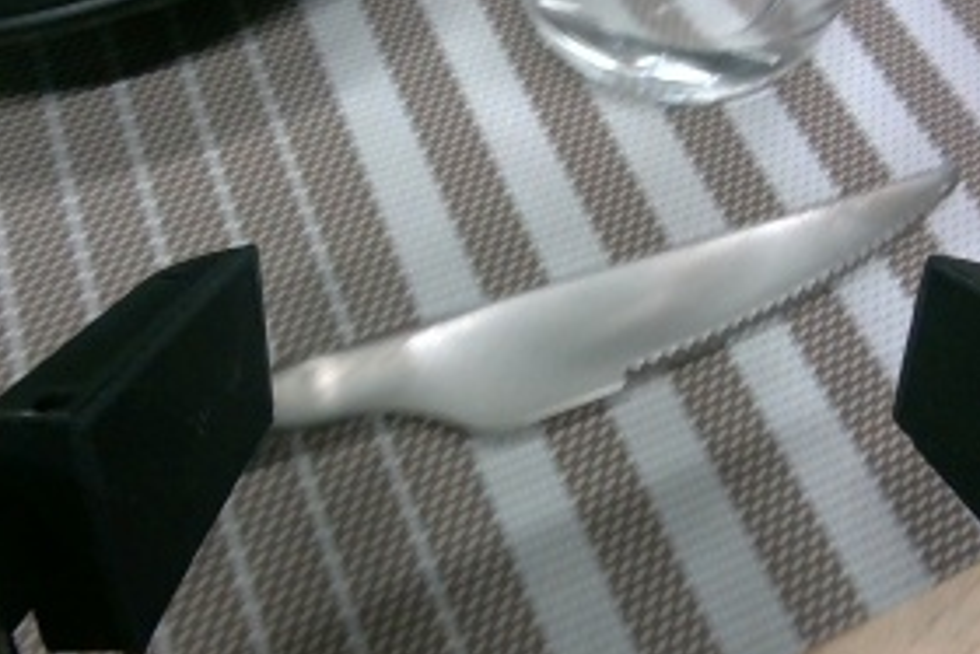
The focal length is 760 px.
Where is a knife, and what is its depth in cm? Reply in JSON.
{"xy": [484, 372], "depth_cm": 12.0}
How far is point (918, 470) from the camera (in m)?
0.121
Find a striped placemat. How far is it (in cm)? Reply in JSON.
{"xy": [337, 117], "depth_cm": 14.4}
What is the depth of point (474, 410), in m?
0.118
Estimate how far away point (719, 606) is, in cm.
11.2
